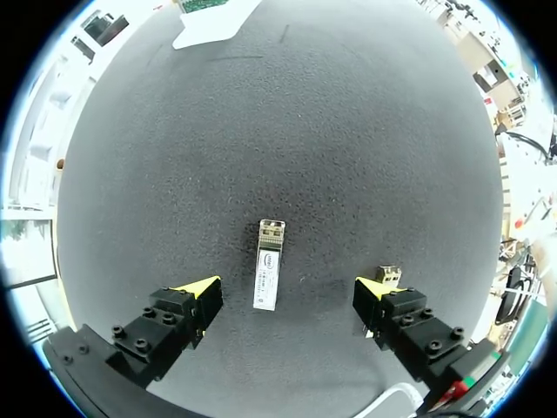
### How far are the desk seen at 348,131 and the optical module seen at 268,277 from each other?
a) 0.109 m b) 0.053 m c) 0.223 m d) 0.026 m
a)

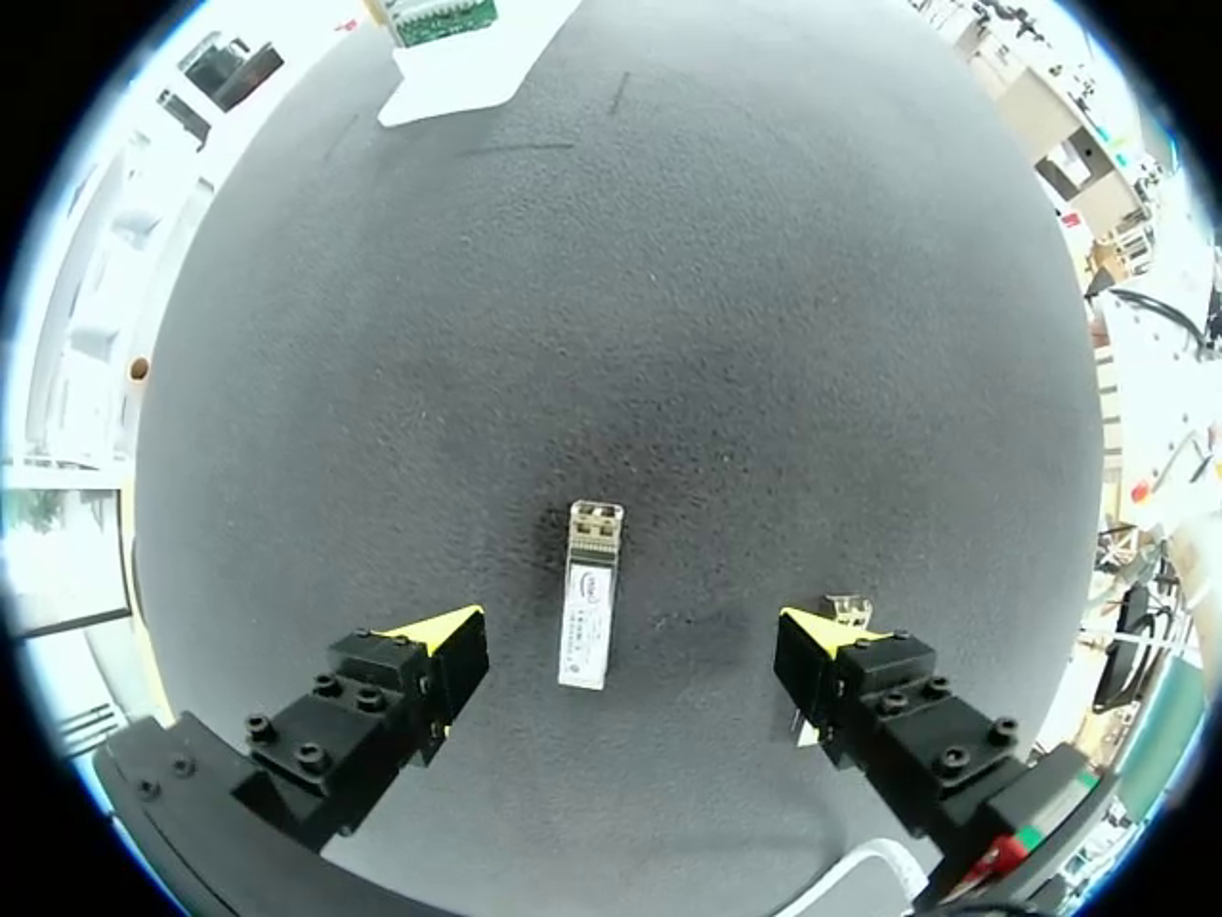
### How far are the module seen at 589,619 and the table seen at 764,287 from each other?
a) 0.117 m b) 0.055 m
a)

